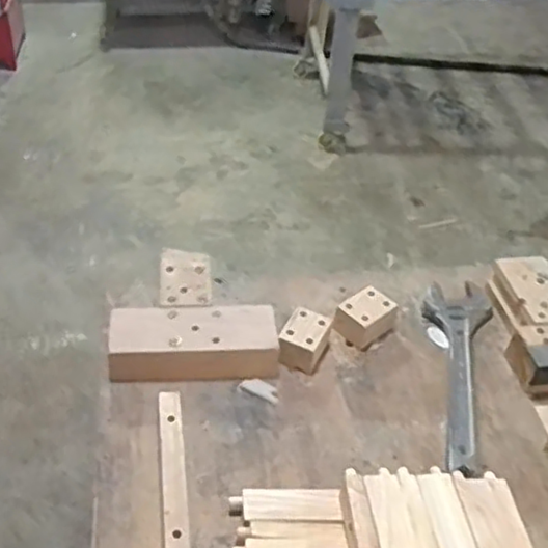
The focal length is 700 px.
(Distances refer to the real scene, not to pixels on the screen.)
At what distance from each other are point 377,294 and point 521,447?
0.919 ft

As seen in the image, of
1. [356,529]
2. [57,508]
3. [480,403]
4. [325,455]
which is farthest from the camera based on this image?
[57,508]

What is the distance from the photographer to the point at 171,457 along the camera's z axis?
31.70 inches

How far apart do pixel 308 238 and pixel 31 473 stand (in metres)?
1.294

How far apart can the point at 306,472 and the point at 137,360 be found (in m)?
0.263

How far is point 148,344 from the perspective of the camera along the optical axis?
36.66 inches

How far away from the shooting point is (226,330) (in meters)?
0.958

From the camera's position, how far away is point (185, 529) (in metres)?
0.746

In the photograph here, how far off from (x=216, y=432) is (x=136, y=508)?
0.147 m

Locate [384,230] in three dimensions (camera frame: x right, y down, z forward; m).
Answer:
(0.391, -0.153, 2.586)

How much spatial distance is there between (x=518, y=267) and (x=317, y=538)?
1.941 feet

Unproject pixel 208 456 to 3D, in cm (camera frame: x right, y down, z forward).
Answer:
(-8.2, 22.6, 85.8)

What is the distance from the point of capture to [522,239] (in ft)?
8.105

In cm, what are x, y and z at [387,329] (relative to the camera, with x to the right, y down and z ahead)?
(16.7, 8.4, 107.1)

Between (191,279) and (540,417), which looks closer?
(540,417)

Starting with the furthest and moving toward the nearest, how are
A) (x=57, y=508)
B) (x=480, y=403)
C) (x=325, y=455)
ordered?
(x=57, y=508) > (x=480, y=403) > (x=325, y=455)

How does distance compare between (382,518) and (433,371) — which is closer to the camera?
(382,518)

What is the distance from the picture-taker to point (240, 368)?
3.134 feet

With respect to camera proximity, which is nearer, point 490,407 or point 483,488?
point 483,488

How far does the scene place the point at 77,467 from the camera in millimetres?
1685

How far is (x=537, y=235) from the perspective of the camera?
8.326 ft

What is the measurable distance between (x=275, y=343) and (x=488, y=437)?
295mm

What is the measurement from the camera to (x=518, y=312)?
1.048 metres
